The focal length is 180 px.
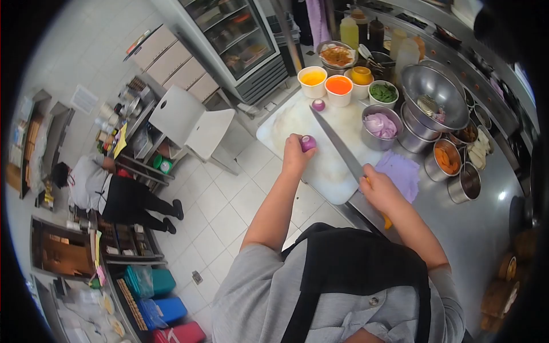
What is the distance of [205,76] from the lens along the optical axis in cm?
119.4

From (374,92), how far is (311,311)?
0.605 metres

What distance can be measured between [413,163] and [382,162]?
0.121 meters

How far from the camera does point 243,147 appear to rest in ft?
5.747

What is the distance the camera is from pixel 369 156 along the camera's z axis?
0.469m

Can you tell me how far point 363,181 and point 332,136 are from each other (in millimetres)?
135

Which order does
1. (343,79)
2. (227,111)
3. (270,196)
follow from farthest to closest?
(227,111), (343,79), (270,196)

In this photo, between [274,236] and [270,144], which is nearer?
[274,236]

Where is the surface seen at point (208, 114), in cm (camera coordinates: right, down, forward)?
(-57.4, -54.1, 135.6)

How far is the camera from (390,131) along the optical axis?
0.417 metres

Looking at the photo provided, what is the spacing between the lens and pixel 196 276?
142.0cm

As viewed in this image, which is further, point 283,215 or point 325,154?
point 325,154

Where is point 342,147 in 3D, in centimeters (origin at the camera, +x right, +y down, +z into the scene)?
(15.9, -7.2, 40.0)

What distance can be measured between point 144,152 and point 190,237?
988 mm

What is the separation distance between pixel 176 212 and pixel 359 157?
6.130ft

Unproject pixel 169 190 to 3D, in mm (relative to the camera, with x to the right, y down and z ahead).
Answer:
(-1266, 148, 1822)

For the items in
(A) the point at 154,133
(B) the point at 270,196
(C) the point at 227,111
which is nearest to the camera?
(B) the point at 270,196

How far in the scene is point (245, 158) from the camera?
1.692m

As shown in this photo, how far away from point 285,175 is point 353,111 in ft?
1.074

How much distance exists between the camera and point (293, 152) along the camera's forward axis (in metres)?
0.463

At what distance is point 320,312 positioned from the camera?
15.6cm

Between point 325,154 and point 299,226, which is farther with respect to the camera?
point 299,226

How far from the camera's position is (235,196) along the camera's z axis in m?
1.540
